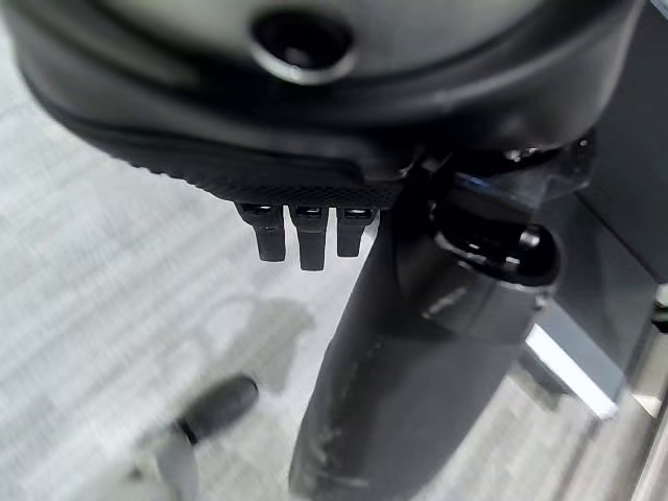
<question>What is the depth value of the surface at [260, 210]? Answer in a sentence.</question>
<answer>The surface at [260, 210] appears at a camera distance of 0.110 m.</answer>
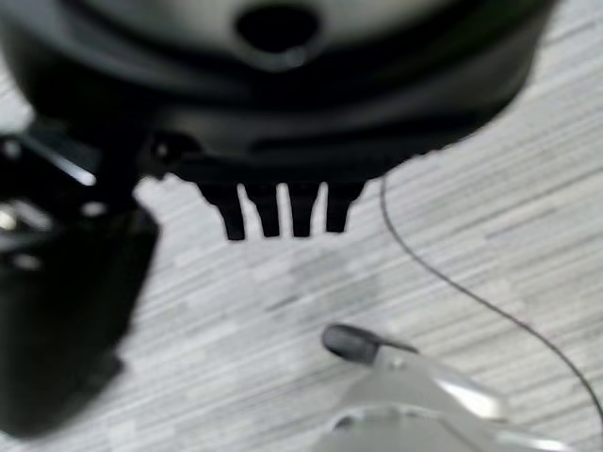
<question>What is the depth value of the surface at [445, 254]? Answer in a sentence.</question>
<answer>The surface at [445, 254] appears at a camera distance of 0.611 m.</answer>
